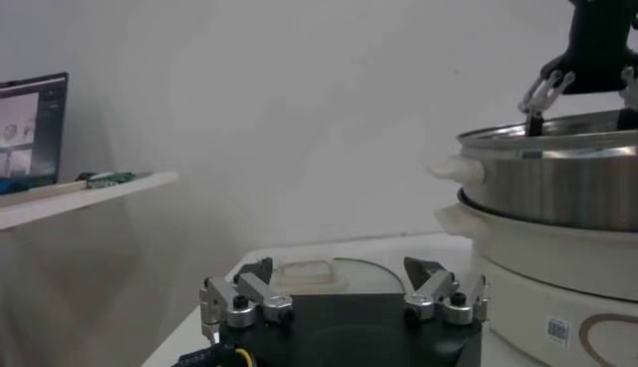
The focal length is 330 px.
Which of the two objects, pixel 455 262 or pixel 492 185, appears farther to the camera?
pixel 455 262

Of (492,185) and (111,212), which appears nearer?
(492,185)

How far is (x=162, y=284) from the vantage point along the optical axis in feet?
2.703

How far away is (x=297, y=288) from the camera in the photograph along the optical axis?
0.498 meters

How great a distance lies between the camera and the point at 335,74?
665 millimetres

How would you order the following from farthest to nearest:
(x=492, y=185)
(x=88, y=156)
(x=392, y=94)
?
(x=88, y=156), (x=392, y=94), (x=492, y=185)

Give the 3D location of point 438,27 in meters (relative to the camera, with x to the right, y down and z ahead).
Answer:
(0.221, -0.303, 0.619)

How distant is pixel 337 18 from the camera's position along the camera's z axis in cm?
64.3

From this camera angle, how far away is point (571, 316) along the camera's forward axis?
0.886 feet

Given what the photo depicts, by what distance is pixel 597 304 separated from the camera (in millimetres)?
257

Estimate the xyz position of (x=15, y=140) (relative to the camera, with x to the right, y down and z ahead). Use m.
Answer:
(-0.640, -0.097, 0.677)

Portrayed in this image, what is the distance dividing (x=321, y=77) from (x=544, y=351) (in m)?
0.567

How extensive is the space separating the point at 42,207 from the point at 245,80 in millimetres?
432

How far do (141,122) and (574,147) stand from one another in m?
0.794

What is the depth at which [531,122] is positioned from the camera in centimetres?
38.6

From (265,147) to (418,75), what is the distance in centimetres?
34.7

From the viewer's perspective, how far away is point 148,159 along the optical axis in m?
0.761

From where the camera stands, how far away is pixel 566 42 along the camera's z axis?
590 mm

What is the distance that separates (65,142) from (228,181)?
0.421 meters

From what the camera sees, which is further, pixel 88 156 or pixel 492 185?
pixel 88 156

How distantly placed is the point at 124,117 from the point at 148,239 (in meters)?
0.297

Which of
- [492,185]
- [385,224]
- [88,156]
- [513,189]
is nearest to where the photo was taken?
[513,189]

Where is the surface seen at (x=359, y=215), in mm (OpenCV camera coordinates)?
(81, 64, 718)
